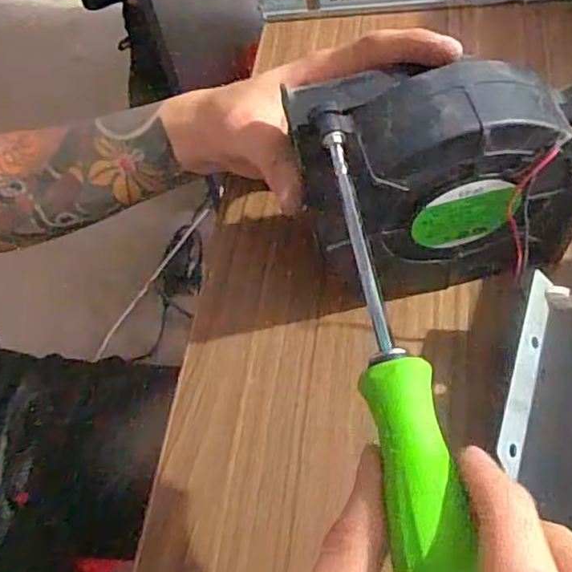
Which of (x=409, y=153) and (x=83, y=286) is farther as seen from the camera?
(x=83, y=286)

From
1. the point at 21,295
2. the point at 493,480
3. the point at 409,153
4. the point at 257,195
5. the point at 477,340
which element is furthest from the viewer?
the point at 21,295

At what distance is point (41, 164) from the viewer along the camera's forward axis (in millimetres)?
386

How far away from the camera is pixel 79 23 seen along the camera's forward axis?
1.80 meters

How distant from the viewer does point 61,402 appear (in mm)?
511

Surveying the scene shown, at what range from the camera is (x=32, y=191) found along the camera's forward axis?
39.1 centimetres

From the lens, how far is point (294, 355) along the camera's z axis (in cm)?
31.7

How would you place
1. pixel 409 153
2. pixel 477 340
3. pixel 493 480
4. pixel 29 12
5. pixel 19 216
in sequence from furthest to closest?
pixel 29 12 → pixel 19 216 → pixel 477 340 → pixel 409 153 → pixel 493 480

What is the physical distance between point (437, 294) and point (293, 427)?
10.0 centimetres

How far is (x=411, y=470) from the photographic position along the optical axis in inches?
6.86

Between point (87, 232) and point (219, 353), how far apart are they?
1.01m

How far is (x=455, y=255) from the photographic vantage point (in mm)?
291

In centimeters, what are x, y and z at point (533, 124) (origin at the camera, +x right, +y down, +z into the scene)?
(8.8, -5.8, 21.7)

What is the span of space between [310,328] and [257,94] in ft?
0.39

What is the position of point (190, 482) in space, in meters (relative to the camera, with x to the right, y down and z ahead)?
(-0.044, 0.091, 0.297)

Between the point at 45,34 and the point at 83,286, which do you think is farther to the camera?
the point at 45,34

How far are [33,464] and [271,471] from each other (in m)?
0.26

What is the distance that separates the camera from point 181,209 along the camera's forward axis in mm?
1272

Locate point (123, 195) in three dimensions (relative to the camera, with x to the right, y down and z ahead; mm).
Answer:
(-96, -54, 379)

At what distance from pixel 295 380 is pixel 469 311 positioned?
0.10 meters

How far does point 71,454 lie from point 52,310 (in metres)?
0.78

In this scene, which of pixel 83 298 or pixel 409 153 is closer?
pixel 409 153

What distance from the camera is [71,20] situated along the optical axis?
5.921 ft
